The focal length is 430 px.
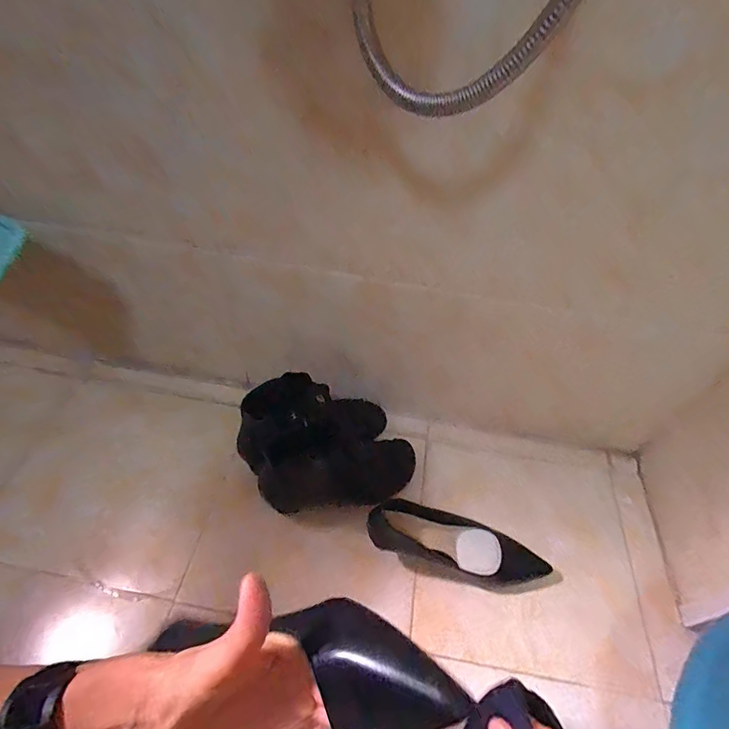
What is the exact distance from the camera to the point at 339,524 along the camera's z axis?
605mm

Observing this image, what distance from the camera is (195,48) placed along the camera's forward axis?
0.25 m

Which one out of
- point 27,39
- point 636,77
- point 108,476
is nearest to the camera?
point 27,39

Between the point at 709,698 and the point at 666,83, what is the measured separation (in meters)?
0.54

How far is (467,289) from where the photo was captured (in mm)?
559

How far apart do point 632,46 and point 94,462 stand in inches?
31.79

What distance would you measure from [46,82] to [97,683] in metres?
0.44

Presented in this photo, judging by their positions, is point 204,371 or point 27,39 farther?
point 204,371

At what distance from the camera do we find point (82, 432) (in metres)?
0.70

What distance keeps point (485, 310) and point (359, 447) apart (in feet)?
0.87

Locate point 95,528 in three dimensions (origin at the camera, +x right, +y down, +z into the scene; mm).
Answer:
(-364, 222, 583)

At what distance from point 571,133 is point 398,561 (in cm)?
53.8

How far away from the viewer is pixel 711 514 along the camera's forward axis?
0.56 m

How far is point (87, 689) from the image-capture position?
0.26 m

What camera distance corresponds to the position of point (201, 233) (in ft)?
1.77

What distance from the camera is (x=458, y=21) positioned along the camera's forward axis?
1.369 ft

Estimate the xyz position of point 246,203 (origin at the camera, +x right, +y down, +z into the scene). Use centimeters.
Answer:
(-13.3, -18.1, 48.5)

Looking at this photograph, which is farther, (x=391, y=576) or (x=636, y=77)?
(x=391, y=576)

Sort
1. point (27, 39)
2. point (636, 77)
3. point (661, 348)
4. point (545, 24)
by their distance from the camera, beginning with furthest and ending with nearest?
point (661, 348)
point (636, 77)
point (27, 39)
point (545, 24)

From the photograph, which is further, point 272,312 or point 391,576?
point 272,312

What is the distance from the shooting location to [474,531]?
0.60 m

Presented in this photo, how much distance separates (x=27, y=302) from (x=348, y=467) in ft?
1.92

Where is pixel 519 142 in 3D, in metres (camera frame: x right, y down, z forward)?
(0.151, -0.217, 0.422)
